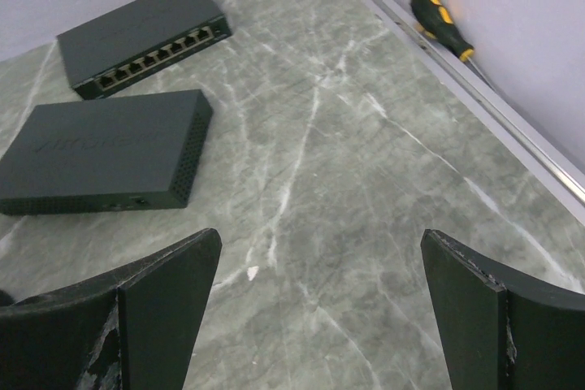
Only counting the approach direction, the black box at column 101, row 154 is forward of the fingertip plane by 0.11 metres.
The side-to-side move that centers the gripper on the black box at column 101, row 154 is 0.17 metres left.
